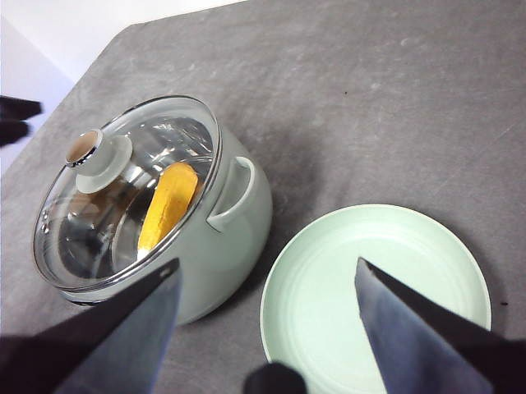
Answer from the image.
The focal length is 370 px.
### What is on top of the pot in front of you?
A clear lid with a knob

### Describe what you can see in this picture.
A pale green plate sits on a dark grey surface beside a pot with a clear lid and a yellow-orange object visible through it, with blurry dark gripper fingers in the foreground.

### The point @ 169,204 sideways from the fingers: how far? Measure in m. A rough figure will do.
0.12 to the left

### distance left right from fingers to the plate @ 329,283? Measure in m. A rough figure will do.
0.06 to the right

